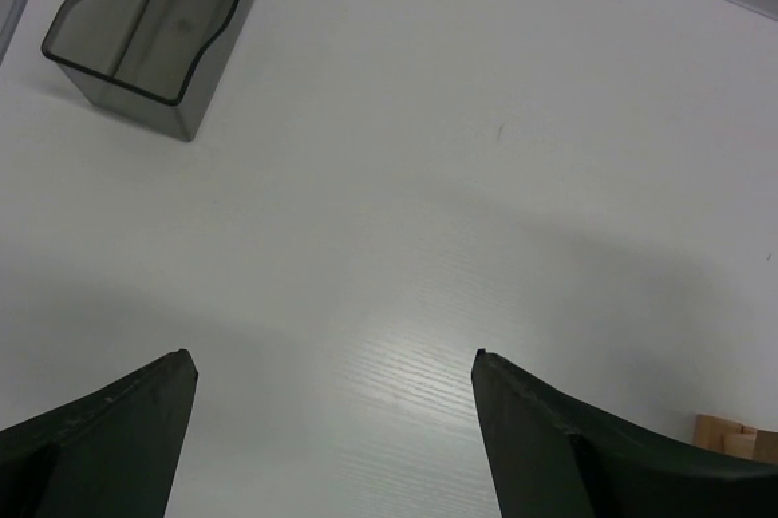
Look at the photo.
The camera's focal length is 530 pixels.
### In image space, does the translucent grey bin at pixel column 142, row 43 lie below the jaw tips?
No

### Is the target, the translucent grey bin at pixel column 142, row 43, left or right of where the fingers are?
Left

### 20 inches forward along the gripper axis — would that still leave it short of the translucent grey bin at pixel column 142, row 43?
No

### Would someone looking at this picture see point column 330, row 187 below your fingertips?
No

